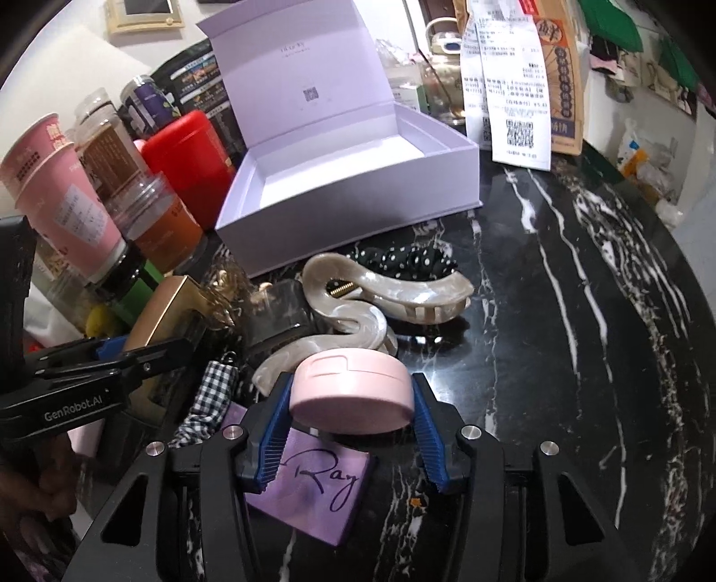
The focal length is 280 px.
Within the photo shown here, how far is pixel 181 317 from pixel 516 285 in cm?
22.1

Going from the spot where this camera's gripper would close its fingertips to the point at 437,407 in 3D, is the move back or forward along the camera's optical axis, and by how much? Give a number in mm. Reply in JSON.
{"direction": "back", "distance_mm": 42}

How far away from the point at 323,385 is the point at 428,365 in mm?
77

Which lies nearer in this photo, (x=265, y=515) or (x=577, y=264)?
(x=265, y=515)

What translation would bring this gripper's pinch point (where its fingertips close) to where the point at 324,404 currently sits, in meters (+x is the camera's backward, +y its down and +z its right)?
(0.037, -0.002, -0.011)

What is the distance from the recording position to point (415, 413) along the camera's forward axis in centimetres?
9.8

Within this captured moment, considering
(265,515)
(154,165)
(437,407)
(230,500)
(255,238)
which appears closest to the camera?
(230,500)

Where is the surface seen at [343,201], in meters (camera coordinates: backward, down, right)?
(-0.196, -0.078, -0.007)

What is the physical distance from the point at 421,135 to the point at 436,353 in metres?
0.26

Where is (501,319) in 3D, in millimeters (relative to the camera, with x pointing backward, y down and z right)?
(-150, 8, 91)

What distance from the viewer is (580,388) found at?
4.31 inches

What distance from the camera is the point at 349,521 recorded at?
98 millimetres

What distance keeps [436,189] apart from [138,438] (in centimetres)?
32.5

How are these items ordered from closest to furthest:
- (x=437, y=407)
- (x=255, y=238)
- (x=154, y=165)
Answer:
(x=437, y=407) → (x=255, y=238) → (x=154, y=165)

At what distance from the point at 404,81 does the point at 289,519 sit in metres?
0.52

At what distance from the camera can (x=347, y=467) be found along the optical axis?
111 mm

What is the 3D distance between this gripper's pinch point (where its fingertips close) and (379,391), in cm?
4.1

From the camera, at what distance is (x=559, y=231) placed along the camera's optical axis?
0.577 feet

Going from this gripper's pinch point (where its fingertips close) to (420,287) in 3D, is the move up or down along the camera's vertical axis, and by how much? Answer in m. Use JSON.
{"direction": "up", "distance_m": 0.046}

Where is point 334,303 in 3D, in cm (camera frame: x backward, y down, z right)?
(-14.5, -0.1, -1.0)

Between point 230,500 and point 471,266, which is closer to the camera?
point 230,500

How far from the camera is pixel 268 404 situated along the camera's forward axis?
0.294 ft

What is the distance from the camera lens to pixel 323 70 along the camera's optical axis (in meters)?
0.28

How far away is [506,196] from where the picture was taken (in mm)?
215

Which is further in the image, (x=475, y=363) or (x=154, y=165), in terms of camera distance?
(x=154, y=165)

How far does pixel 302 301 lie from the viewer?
0.15 meters

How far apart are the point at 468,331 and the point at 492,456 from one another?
0.10 metres
